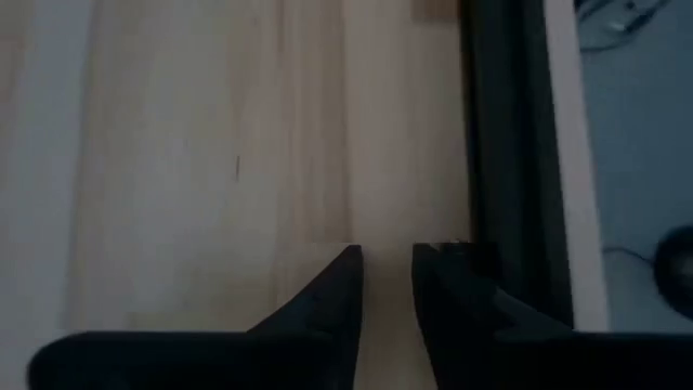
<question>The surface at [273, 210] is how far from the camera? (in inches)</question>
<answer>About 4 inches</answer>
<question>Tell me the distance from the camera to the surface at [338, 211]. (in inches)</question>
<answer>About 4 inches</answer>
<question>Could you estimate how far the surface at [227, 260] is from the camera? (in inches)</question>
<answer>About 4 inches</answer>
